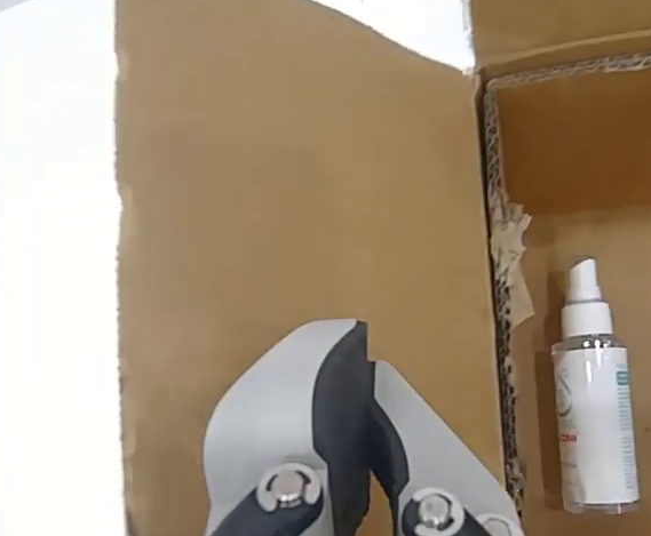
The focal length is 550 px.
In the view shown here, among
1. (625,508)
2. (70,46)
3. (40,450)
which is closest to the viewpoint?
(625,508)

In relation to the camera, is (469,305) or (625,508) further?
(625,508)

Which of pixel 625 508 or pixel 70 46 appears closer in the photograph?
pixel 625 508

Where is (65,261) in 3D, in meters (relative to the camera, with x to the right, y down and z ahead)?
(-0.199, -0.005, 0.438)

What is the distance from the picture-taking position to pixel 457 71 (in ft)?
0.674

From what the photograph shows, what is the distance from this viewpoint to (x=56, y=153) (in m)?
0.464

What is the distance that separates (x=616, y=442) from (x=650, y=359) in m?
0.064

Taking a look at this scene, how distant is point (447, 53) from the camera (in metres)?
0.384

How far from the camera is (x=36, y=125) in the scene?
477 mm

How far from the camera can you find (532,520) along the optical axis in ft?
0.969

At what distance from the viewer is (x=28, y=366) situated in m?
0.428

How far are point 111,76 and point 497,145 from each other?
1.176 feet

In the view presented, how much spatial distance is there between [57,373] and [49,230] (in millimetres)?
112

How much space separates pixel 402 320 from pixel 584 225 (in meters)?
0.208

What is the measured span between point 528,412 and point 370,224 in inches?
8.00

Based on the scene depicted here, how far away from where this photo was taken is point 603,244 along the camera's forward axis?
1.056 ft

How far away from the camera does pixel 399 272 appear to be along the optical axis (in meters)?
0.175

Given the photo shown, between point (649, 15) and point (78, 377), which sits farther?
point (78, 377)

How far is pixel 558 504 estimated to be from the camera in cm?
29.3

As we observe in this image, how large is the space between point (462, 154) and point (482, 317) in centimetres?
5.8

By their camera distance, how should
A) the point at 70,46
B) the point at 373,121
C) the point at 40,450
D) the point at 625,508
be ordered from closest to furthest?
the point at 373,121 → the point at 625,508 → the point at 40,450 → the point at 70,46

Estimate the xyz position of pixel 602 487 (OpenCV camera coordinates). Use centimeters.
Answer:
(14.5, 11.3, 26.1)

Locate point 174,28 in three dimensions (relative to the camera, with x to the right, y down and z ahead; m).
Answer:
(-0.035, -0.055, 0.139)
